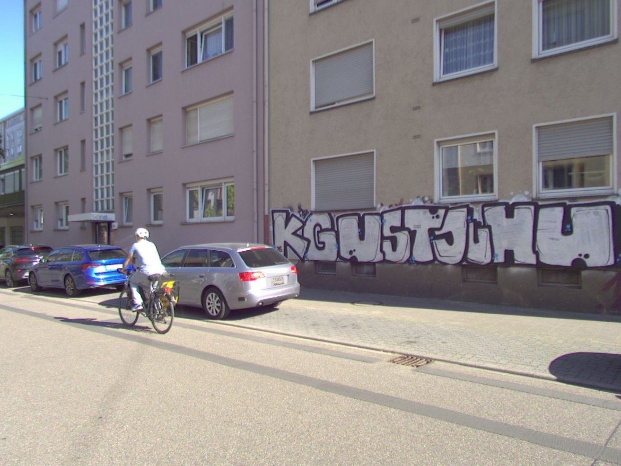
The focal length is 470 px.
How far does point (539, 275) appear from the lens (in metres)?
9.69

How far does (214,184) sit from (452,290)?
905 cm

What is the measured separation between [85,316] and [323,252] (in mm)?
6163

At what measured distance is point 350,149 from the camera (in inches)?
492

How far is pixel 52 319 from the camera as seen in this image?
31.5 feet

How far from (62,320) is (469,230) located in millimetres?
8840

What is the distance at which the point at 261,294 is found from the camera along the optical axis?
8.87 m

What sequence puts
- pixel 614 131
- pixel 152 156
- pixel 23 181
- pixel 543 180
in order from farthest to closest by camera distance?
pixel 23 181 → pixel 152 156 → pixel 543 180 → pixel 614 131

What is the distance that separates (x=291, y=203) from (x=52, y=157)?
1737 cm

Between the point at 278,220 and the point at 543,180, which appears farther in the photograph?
the point at 278,220

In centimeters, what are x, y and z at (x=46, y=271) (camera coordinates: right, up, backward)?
(-813, -115, -1418)

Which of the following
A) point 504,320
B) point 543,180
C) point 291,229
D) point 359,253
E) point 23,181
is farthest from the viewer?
point 23,181

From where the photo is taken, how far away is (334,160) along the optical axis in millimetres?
12954

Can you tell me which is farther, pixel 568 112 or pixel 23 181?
pixel 23 181

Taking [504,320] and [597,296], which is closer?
[504,320]

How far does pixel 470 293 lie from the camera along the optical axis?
1050cm

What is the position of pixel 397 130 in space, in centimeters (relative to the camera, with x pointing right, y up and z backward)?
(212, 243, -1164)

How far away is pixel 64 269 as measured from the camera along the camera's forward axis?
43.6 feet

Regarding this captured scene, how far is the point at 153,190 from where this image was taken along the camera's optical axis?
1877cm

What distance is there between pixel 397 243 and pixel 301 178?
11.7 ft

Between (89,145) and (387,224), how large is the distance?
16427 millimetres

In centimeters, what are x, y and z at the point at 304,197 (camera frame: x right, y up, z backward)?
(-17, 99, -1348)

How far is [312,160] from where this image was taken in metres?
13.3
